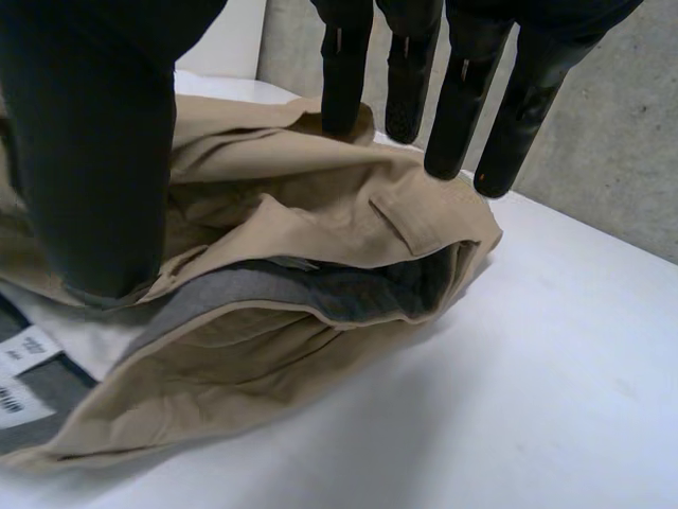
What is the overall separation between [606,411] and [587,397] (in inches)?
0.46

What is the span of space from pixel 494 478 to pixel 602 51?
0.537 m

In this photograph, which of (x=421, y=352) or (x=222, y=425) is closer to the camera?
(x=222, y=425)

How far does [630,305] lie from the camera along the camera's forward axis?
1.219 feet

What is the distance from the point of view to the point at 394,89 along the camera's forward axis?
0.145 m

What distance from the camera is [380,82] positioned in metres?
0.707

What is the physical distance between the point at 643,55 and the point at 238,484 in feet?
1.980

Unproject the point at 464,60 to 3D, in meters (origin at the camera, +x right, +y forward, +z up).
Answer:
(0.037, 0.119, 0.055)

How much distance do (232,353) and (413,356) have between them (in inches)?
4.11

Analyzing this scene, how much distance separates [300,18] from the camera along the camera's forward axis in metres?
0.776

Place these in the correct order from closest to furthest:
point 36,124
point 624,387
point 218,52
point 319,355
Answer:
point 36,124
point 319,355
point 624,387
point 218,52

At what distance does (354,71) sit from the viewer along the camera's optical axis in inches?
5.64

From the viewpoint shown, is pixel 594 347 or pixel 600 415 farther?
pixel 594 347

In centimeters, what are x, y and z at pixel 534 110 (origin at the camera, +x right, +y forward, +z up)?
(5.6, 11.7, 4.0)

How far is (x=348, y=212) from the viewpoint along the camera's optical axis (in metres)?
0.235

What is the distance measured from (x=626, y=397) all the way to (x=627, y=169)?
377mm

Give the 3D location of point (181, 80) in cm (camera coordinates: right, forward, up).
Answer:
(-26.3, 71.2, 29.3)

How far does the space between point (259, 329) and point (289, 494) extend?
76mm

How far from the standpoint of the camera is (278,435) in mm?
179

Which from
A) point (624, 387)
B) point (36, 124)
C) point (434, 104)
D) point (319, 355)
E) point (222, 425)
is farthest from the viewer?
point (434, 104)

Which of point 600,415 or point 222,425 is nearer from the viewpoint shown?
point 222,425

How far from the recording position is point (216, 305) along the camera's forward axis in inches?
6.22

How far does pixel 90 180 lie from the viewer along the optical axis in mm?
68
